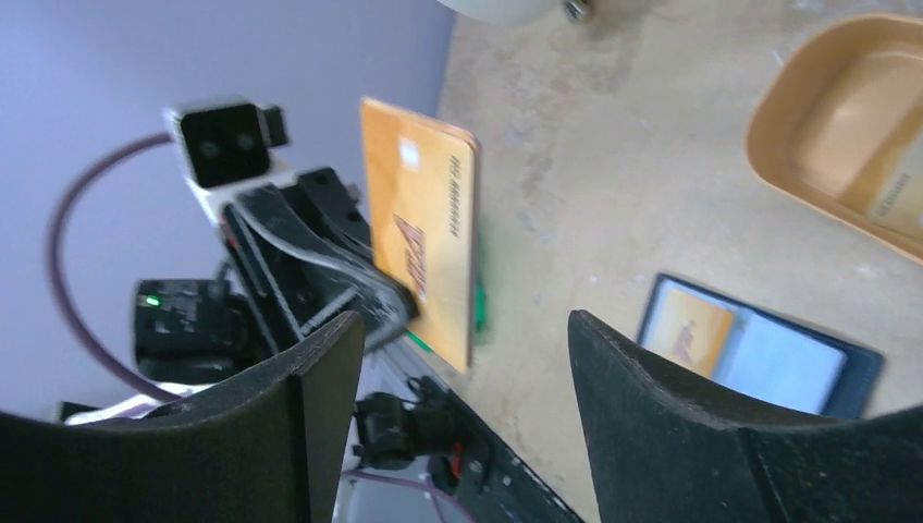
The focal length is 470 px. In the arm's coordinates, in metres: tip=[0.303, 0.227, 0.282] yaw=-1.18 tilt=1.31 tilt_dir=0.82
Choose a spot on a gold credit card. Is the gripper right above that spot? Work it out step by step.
Gold credit card: at (421, 151)
Going straight down, the gripper lands at: (474, 317)
Gap right in the image ≈ 0.008 m, after correcting for the viewing angle (in raw pixels, the point is left of the landing spot)
Gap up in the image ≈ 0.048 m
Image right, in the arm's axes = (cos(yaw), sin(yaw)) = (cos(-1.18), sin(-1.18)) = (0.381, -0.925)
Image up, in the arm's axes = (-sin(yaw), cos(yaw)) = (0.925, 0.381)
Move = gap right × image right + gap up × image up = 0.008 × (0.381, -0.925) + 0.048 × (0.925, 0.381) = (0.047, 0.011) m
Goal = tip + move = (0.303, 0.227) + (0.047, 0.011) = (0.350, 0.238) m
Length of the move = √(0.047² + 0.011²) = 0.048 m
Lined up (within 0.02 m)? 0.048 ≥ 0.02, so no
